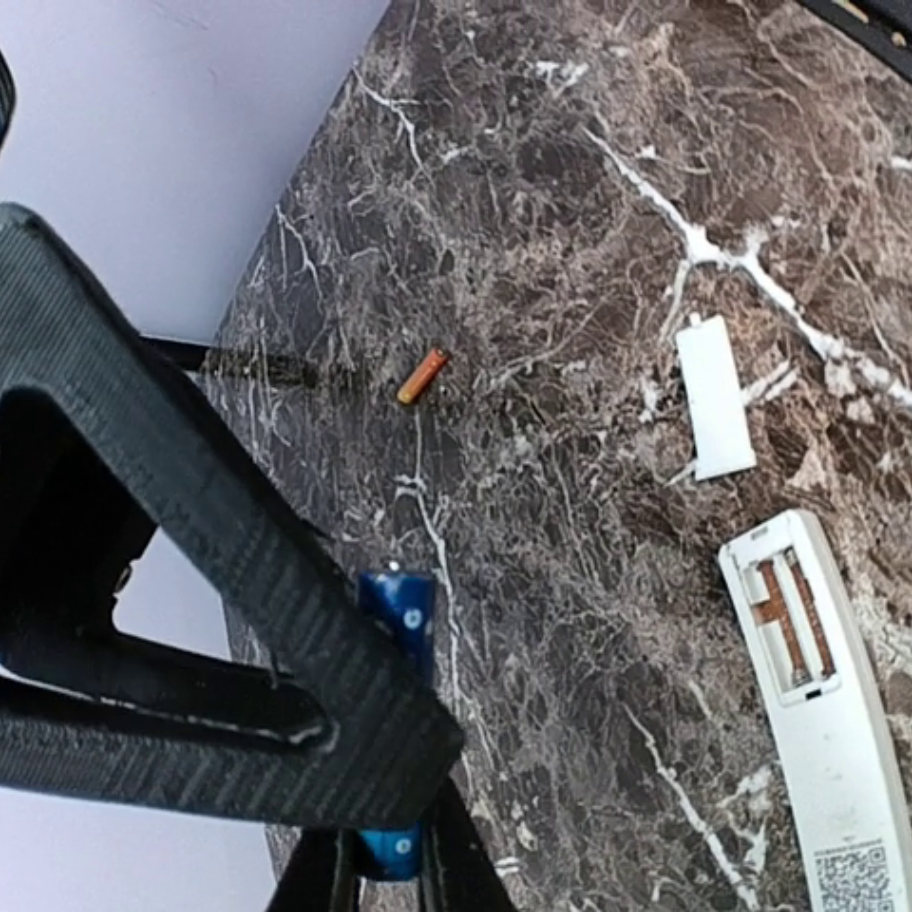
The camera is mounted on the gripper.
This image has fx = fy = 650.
Raising the minimum range of a depth filter until one of the orange-red battery at [437, 356] or the blue battery at [399, 599] is dropped, which goes first? The blue battery.
Someone ordered these by distance from the lens, farthest first: the blue battery at [399, 599], then the orange-red battery at [437, 356]. Is that correct or wrong? Wrong.
